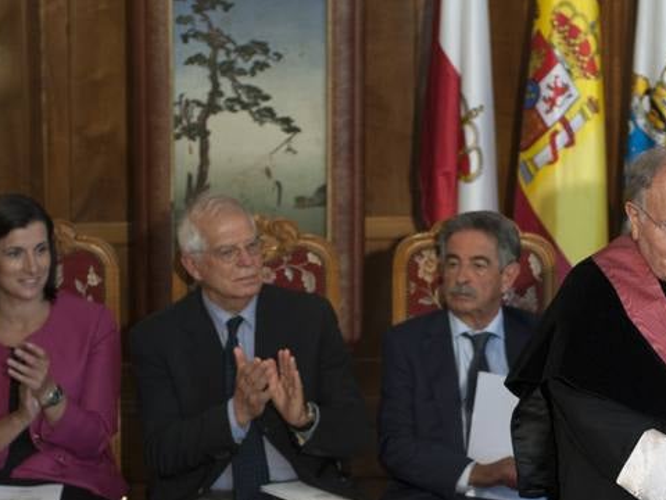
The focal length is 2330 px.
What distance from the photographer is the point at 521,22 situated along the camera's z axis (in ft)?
25.4

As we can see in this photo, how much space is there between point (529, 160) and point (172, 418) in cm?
214

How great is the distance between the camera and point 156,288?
23.7 ft

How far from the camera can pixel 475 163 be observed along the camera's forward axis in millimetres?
7329

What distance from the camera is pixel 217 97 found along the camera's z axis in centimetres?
708

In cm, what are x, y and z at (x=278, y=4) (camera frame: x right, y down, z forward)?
(-16, -74, 706)

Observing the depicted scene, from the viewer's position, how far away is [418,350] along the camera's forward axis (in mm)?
5727

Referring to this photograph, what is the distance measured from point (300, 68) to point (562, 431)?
2545 mm

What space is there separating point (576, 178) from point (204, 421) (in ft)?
7.16

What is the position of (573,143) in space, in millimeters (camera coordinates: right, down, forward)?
(766, -339, 7409)

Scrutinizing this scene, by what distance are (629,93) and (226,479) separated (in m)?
2.51

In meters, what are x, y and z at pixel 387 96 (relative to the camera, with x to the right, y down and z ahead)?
(0.18, -0.49, 7.53)

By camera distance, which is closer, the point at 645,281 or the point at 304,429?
the point at 645,281

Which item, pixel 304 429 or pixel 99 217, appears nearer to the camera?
pixel 304 429

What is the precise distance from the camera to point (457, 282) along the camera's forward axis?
5.64 metres

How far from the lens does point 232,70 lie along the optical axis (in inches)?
279

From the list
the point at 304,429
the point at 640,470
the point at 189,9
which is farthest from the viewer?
the point at 189,9

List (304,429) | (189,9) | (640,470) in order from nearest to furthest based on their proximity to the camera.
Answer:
(640,470) → (304,429) → (189,9)

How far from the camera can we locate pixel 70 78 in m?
7.32

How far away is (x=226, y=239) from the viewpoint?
5657 mm

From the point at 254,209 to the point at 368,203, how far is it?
55cm

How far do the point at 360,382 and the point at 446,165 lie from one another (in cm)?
80

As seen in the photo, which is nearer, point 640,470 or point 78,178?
point 640,470
